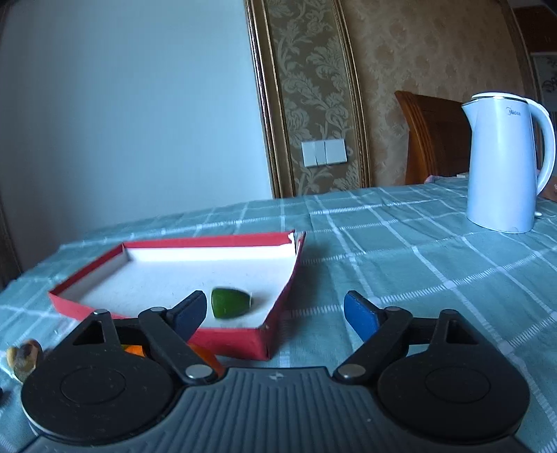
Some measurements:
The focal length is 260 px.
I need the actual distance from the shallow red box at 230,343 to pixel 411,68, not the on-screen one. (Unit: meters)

It's about 1.398m.

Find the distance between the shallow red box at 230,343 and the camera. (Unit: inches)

I'd say 7.3in.

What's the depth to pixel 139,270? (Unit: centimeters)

Roughly 37.2cm.

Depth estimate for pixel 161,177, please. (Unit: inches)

Around 34.7in.

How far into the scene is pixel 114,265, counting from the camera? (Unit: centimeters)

Approximately 38.9cm.

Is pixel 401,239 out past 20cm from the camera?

Yes.

